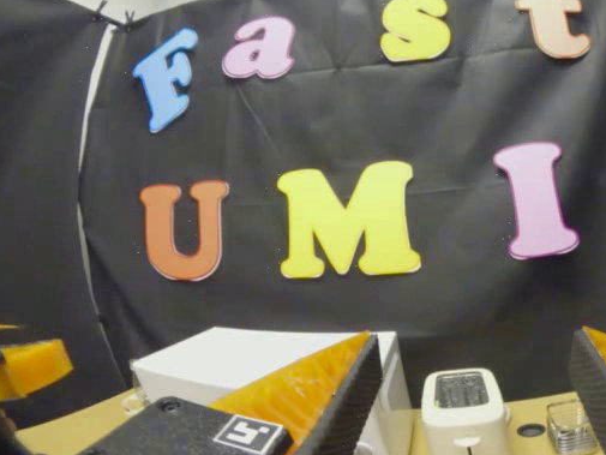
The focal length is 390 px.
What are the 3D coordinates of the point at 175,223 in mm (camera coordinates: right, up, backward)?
(-377, 2, -1083)

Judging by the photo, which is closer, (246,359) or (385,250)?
(246,359)

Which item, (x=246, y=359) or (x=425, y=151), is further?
(x=425, y=151)

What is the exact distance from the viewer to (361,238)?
0.93m

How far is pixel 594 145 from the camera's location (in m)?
0.70

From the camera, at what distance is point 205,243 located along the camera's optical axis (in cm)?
104.8

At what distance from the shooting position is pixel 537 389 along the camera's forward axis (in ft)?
2.48

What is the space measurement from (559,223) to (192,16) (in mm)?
1389

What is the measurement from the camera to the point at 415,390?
0.86 m

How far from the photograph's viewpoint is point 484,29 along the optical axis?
2.720 ft

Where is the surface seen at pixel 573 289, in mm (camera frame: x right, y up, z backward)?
(611, -188, -728)

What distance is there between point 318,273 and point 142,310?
0.61m

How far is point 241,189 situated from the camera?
3.370ft

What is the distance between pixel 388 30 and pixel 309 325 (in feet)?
3.02

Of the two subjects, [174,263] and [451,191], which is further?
[174,263]

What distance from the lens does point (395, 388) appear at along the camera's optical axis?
606 mm

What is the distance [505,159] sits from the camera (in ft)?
2.60

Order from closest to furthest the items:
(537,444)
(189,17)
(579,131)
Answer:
1. (537,444)
2. (579,131)
3. (189,17)

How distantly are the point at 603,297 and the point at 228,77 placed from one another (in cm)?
123.5

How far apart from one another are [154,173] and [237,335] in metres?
0.61

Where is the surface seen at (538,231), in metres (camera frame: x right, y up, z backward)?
(0.528, -0.019, -0.756)

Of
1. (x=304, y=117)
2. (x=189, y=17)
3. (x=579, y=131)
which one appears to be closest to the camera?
(x=579, y=131)

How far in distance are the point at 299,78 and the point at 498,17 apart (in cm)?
59.7
